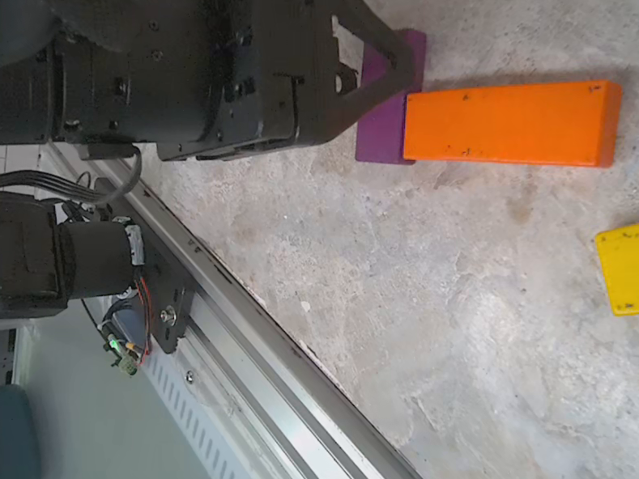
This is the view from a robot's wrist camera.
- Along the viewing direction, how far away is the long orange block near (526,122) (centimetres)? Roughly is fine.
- It's 22 centimetres away.
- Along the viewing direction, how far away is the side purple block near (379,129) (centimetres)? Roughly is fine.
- It's 27 centimetres away.
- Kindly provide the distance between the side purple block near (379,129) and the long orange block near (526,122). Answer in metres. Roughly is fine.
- 0.08 metres or so.
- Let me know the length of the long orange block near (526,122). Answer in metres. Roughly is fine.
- around 0.09 metres
